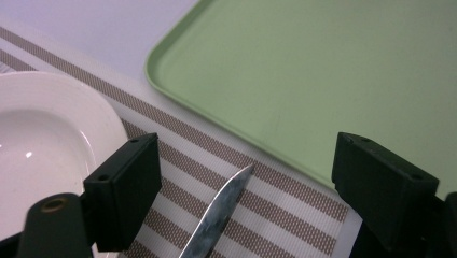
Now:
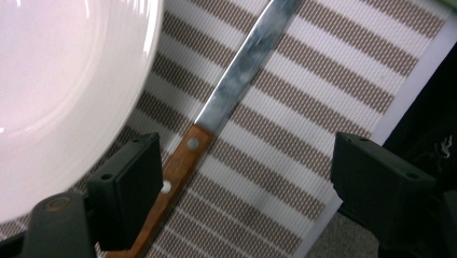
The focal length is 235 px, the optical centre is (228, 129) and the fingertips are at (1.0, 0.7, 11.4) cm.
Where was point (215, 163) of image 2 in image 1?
out of view
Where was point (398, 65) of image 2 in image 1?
[321, 244]
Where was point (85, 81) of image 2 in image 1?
out of view
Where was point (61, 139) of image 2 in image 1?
out of view
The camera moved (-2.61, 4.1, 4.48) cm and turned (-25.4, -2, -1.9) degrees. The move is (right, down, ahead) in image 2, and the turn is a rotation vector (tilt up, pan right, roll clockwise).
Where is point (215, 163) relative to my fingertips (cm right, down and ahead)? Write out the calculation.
In image 1: out of view, so can't triangulate
Depth ≈ 13.9 cm
Right of the camera = (x - centre x) × depth / focal length = (215 - 228) × 13.9 / 235 = -0.8 cm
Down from the camera = (y - centre y) × depth / focal length = (163 - 129) × 13.9 / 235 = 2.0 cm
Offset = (right, down, depth) - fingertips = (-0.8, 2.0, 13.9) - (1.0, 0.7, 11.4) = (-1.8, 1.3, 2.5) cm
Would the fingertips close on that exact spot? no
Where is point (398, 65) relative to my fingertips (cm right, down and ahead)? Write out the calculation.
In image 1: (321, 244)
Lens distortion: small
Corrected for the turn = (321, 244) rotated by (25.4, 2, 1.9) degrees = (318, 135)
Disparity in x = 318 - 398 = -80 px
Pixels from centre = 318 - 228 = 90 px
Depth = (focal length × move right - pixels from centre × move ahead) / disparity = (235 × (-2.61) - 90 × 4.48) / (-80) = (-613.35 - 403.2) / (-80) = -1016.55 / (-80) = 12.7 cm
Right of the camera ≈ 9.3 cm
Down from the camera ≈ -3.6 cm
Offset = (right, down, depth) - fingertips = (9.3, -3.6, 12.7) - (1.0, 0.7, 11.4) = (8.3, -4.3, 1.3) cm
Would the fingertips close on that exact spot? no
